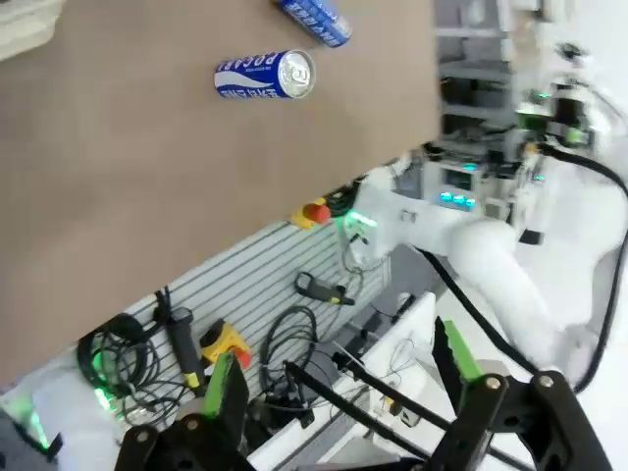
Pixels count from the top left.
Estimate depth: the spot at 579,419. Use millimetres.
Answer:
66 millimetres
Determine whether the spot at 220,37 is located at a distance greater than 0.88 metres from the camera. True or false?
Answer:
false
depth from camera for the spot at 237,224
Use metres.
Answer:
0.507 metres
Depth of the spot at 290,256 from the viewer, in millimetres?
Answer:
794 millimetres
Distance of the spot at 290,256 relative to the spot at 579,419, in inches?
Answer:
29.1 inches
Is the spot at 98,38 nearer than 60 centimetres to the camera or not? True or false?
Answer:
true
